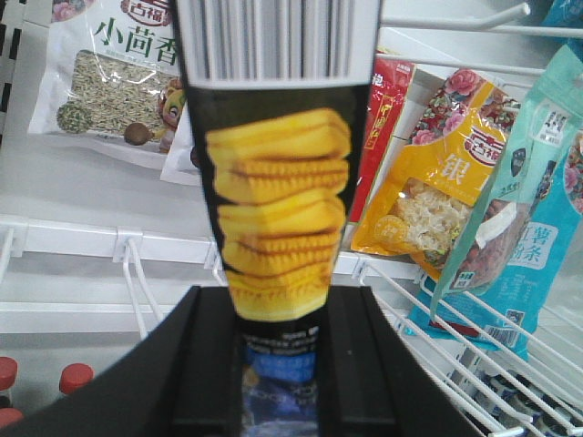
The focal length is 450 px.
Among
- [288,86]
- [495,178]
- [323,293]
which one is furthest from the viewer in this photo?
[495,178]

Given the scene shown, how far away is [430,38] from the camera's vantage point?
0.57 m

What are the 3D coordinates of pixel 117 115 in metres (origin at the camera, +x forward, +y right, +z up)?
(0.385, -0.138, 0.073)

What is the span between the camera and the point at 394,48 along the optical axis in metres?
0.53

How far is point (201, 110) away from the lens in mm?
71

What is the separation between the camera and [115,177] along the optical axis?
47.2cm

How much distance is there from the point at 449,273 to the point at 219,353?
250mm

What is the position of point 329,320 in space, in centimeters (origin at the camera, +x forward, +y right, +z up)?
(9.6, 1.0, -2.6)

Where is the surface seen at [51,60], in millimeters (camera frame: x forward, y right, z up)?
(358, -180, 111)

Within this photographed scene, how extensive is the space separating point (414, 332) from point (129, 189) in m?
0.52

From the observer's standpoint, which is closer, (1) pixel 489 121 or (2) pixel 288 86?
(2) pixel 288 86

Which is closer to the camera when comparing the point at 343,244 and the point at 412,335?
the point at 343,244

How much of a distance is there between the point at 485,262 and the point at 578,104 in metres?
0.13

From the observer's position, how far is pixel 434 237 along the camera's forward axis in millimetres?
636

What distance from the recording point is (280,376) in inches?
3.89

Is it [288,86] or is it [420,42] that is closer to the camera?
[288,86]

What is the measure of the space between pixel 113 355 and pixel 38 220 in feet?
0.68

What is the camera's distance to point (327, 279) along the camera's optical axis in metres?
0.09

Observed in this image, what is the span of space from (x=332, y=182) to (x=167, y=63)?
356mm

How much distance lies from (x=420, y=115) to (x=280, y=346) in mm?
569

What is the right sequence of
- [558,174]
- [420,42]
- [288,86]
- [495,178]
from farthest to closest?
[558,174]
[420,42]
[495,178]
[288,86]

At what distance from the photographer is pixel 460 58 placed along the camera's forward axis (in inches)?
23.93

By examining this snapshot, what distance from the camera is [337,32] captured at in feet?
0.22
